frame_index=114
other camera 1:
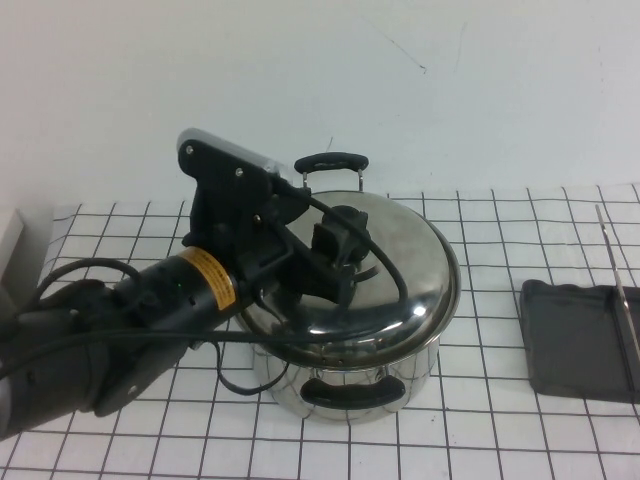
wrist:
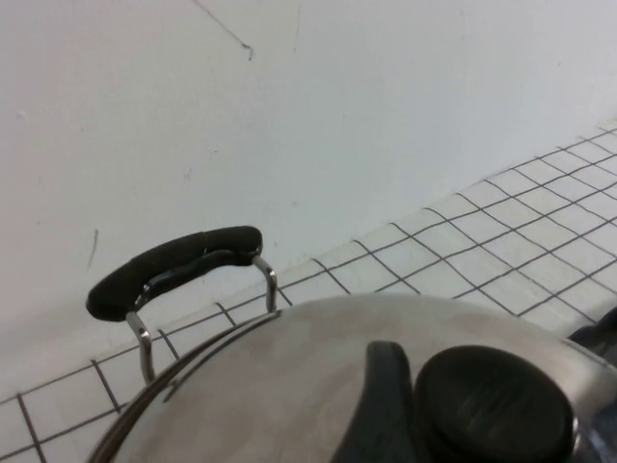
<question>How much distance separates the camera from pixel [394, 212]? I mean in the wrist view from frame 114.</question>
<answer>Relative to the camera, pixel [394, 212] sits at a depth of 23.0 inches.</answer>
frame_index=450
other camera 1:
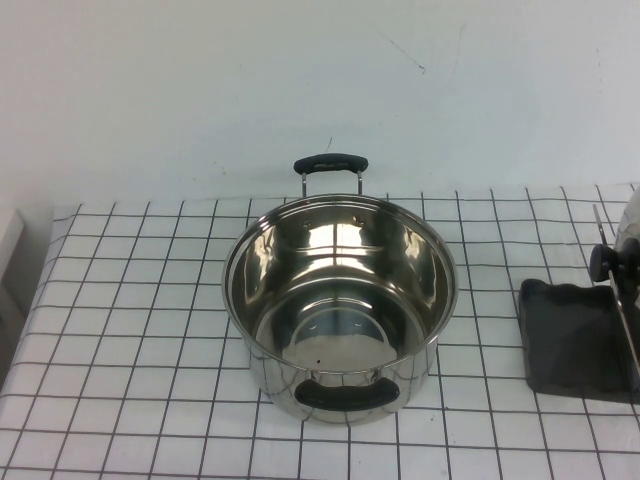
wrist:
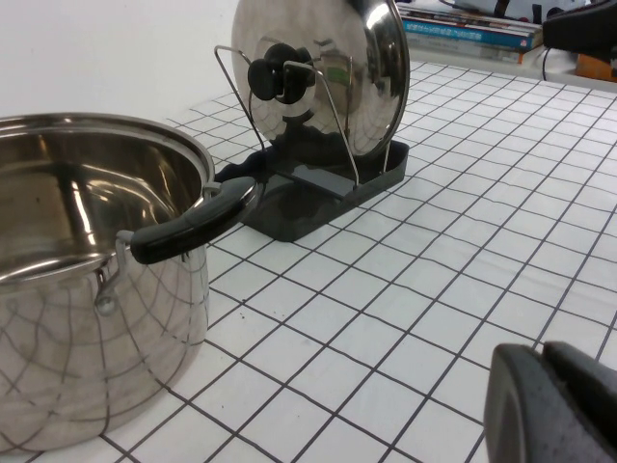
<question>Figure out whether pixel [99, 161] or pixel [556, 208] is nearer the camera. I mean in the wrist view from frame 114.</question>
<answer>Of pixel [556, 208] and pixel [99, 161], the lower depth value goes to pixel [99, 161].</answer>
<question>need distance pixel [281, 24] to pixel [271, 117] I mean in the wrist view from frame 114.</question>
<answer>distance from pixel [281, 24] to pixel [271, 117] is roughly 2.5 inches</answer>
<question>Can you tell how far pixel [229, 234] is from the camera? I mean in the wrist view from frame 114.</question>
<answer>From where the picture was taken, pixel [229, 234] is about 11.5 inches away.</answer>
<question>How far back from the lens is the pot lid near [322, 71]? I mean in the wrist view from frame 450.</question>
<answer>From the look of it, the pot lid near [322, 71] is 20.5 inches from the camera.</answer>
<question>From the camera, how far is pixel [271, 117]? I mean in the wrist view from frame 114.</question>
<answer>The camera is separated from pixel [271, 117] by 16.2 inches.</answer>
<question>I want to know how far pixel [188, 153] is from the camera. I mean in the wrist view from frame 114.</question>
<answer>The z-distance from the camera to pixel [188, 153] is 14.9 inches.</answer>
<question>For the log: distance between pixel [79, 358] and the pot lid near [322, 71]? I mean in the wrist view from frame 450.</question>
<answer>Pixel [79, 358] and the pot lid near [322, 71] sit about 12.9 inches from each other.</answer>
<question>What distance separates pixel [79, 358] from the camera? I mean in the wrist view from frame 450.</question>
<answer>From the lens, pixel [79, 358] is about 12.2 inches away.</answer>
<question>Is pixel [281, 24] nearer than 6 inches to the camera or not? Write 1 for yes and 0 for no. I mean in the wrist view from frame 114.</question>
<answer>0</answer>
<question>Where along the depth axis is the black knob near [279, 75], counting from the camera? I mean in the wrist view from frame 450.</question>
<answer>In camera coordinates, the black knob near [279, 75] has a depth of 20.7 inches.</answer>
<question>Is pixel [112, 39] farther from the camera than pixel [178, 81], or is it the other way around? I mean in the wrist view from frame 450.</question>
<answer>Of pixel [112, 39] and pixel [178, 81], the one sitting further away is pixel [178, 81].</answer>
